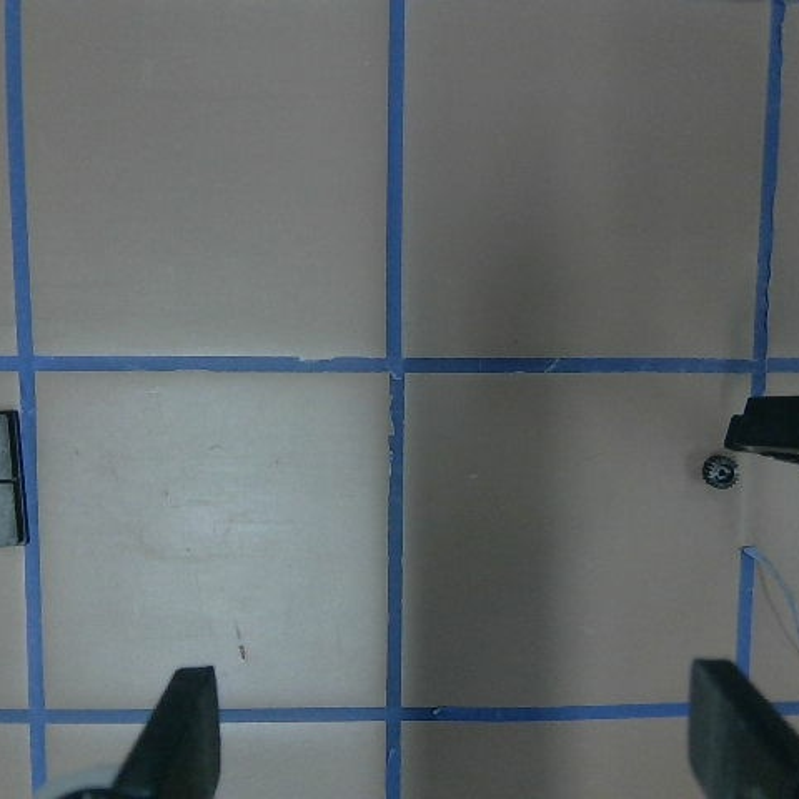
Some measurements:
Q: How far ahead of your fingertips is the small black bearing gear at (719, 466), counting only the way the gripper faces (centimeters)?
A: Roughly 35.5 centimeters.
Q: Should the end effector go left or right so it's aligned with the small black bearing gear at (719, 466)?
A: Right.
